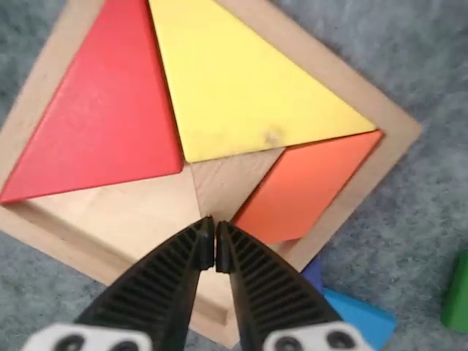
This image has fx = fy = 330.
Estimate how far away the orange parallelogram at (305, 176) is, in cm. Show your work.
Real size: about 2.7 cm
Edges: (280, 156), (333, 198)
Size in the image = sqrt((333 - 280)^2 + (198 - 156)^2) = 68 px
Distance from the camera = focal length * real size / size in the image = 330 * 2.7 / 68 = 13.1 cm
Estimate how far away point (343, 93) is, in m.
0.117
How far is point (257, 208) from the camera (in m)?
0.130
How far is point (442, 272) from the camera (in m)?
0.150
